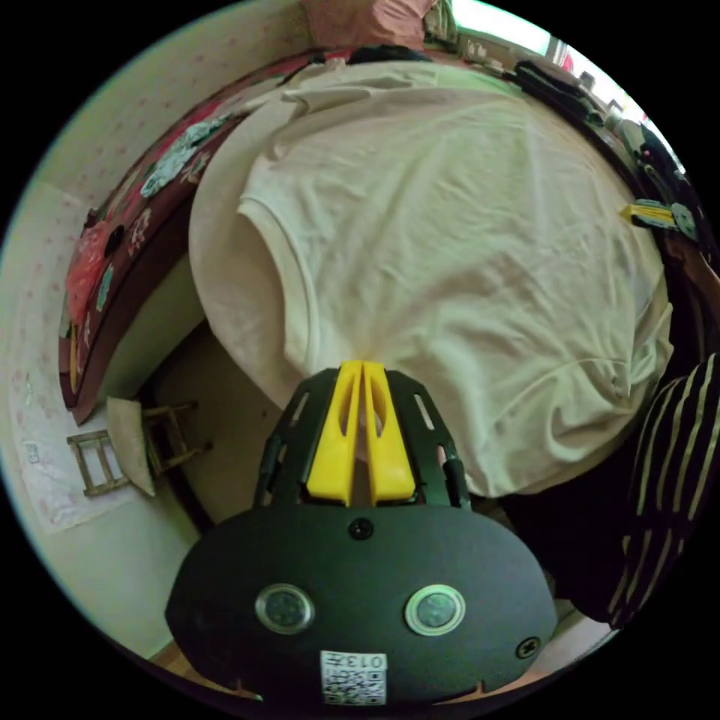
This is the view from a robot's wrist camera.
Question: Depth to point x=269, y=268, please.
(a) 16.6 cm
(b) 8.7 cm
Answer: (a)

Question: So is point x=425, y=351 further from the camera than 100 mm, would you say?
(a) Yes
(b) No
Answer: (a)

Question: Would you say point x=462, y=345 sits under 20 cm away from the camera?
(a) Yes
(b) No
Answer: (a)

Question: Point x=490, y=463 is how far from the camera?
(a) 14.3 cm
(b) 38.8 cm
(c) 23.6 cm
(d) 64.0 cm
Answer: (a)

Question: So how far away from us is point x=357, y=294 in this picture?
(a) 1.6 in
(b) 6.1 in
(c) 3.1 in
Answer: (b)

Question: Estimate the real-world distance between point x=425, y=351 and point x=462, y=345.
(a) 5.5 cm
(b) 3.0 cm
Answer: (b)

